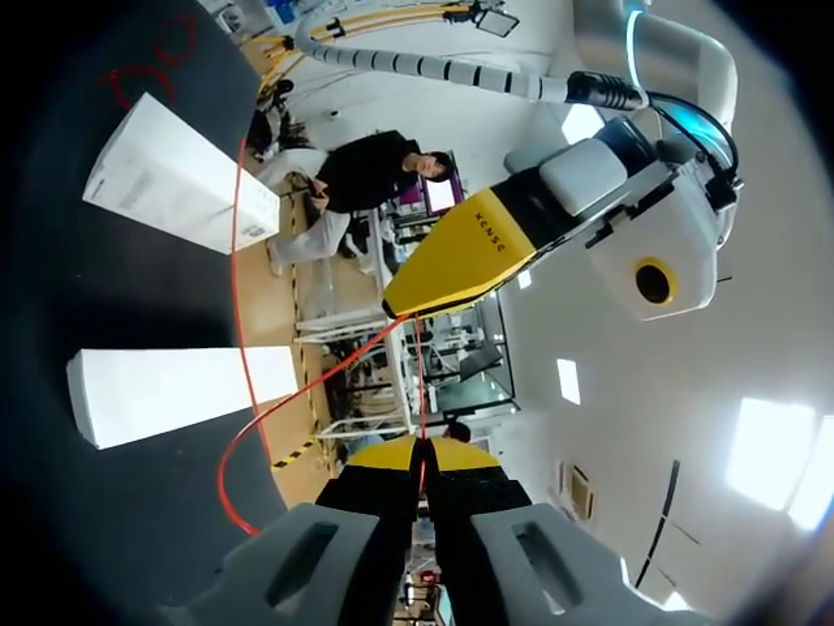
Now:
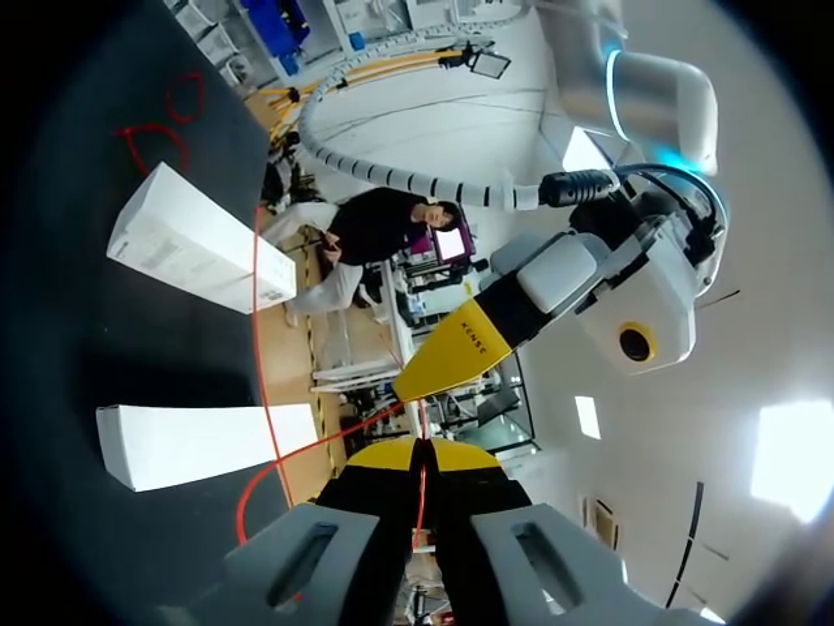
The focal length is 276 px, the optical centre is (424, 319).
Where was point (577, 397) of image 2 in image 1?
[559, 359]
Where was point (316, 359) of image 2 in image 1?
[299, 309]
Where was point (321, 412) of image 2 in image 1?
[303, 363]
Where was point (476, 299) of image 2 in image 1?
[492, 189]
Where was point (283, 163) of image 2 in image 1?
[273, 112]
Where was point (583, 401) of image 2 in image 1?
[564, 364]
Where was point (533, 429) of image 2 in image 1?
[513, 388]
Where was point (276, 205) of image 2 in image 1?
[264, 153]
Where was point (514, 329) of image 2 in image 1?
[537, 228]
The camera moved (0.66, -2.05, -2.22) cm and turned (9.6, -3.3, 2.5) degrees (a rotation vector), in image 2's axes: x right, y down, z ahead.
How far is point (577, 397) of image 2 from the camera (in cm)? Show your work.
Match in image 1: (559, 359)
Lens distortion: too large to triangulate
Depth ≈ 331.1 cm
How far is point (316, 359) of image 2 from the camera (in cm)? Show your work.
Match in image 1: (299, 309)
Lens distortion: too large to triangulate
Depth ≈ 203.8 cm
